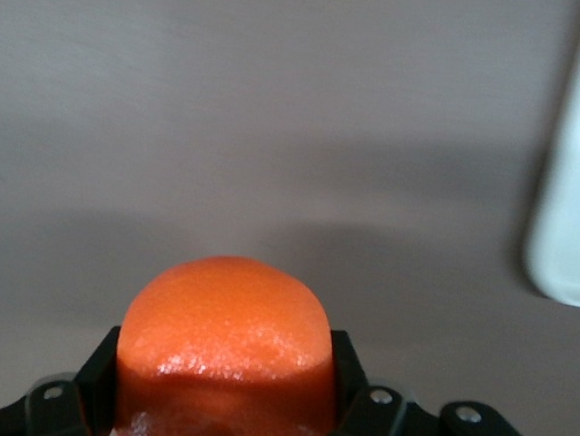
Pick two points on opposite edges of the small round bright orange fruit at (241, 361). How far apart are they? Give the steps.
True span ≈ 6.5 cm
Edge pixels: (117, 361), (332, 361)
Apparent span = 332 − 117 = 215 px
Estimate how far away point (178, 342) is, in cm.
12.5
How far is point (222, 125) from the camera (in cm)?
25.8
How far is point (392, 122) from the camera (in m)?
0.257
